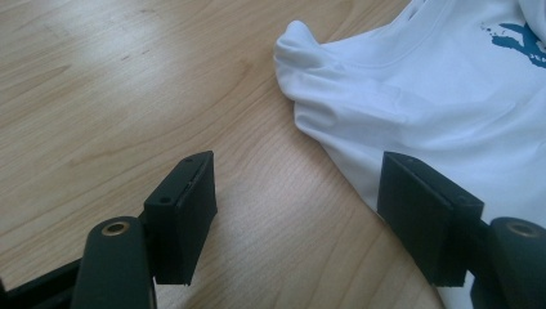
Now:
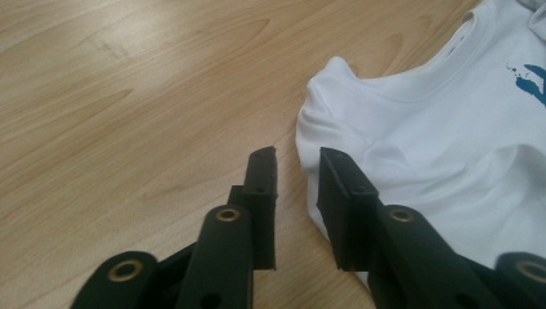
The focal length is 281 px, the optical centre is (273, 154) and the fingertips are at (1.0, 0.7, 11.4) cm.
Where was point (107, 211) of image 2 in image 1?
[30, 179]
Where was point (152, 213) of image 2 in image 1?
[77, 178]
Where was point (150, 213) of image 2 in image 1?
[74, 178]
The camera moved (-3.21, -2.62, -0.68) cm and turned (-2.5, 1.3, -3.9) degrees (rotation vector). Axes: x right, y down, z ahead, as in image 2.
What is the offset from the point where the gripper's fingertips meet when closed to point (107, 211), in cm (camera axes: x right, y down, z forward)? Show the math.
Same point in image 1: (30, 179)
Lens distortion: small
Corrected for the turn = (30, 179) rotated by (2.5, -1.3, 3.9) degrees = (18, 150)
Disparity in x = 18 − 107 = -89 px
Pixels from centre = 18 − 273 = -255 px
Depth = (focal length × move right − pixels from centre × move ahead) ÷ disparity = (281 × (-3.21) − (-255) × (-0.68)) ÷ (-89) = (-902.01 − 173.4) ÷ (-89) = -1075.41 ÷ (-89) = 12.1 cm
Right of the camera = (x − centre x) × depth ÷ focal length = (107 − 273) × 12.1 ÷ 281 = -7.1 cm
Down from the camera = (y − centre y) × depth ÷ focal length = (211 − 154) × 12.1 ÷ 281 = 2.5 cm
From the fingertips = (right, down, depth) − fingertips = (-7.1, 2.5, 12.1) − (1.0, 0.7, 11.4) = (-8.1, 1.8, 0.7) cm
If I closed now, would that point be between the fingertips? no
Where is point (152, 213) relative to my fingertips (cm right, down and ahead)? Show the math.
Same point in image 1: (77, 178)
Lens distortion: small
Corrected for the turn = (77, 178) rotated by (2.5, -1.3, 3.9) degrees = (67, 152)
Disparity in x = 67 − 152 = -85 px
Pixels from centre = 67 − 273 = -206 px
Depth = (focal length × move right − pixels from centre × move ahead) ÷ disparity = (281 × (-3.21) − (-206) × (-0.68)) ÷ (-85) = (-902.01 − 140.08) ÷ (-85) = -1042.09 ÷ (-85) = 12.3 cm
Right of the camera = (x − centre x) × depth ÷ focal length = (152 − 273) × 12.3 ÷ 281 = -5.3 cm
Down from the camera = (y − centre y) × depth ÷ focal length = (213 − 154) × 12.3 ÷ 281 = 2.6 cm
From the fingertips = (right, down, depth) − fingertips = (-5.3, 2.6, 12.3) − (1.0, 0.7, 11.4) = (-6.3, 1.9, 0.9) cm
If I closed now, would that point be between the fingertips? no
